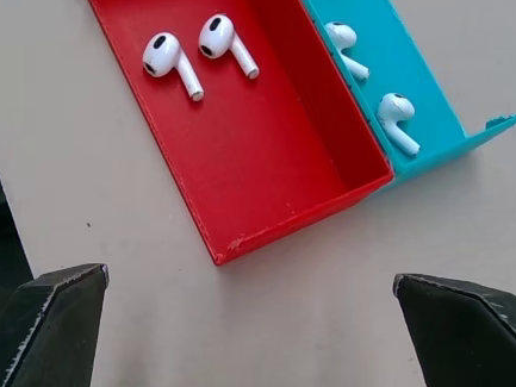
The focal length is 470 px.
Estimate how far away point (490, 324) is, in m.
0.070
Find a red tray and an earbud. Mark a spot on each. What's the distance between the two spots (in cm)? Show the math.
Red tray: at (278, 150), depth ≈ 20.7 cm
Earbud: at (163, 55), depth ≈ 19.5 cm
Offset across the image ≈ 6.1 cm
Depth offset = 20.7 - 19.5 = 1.2 cm
Straight-line distance = √(offset across the image² + depth offset²) = √(6.1² + 1.2²) = 6.2 cm
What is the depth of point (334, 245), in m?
0.205
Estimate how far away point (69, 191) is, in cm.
18.7
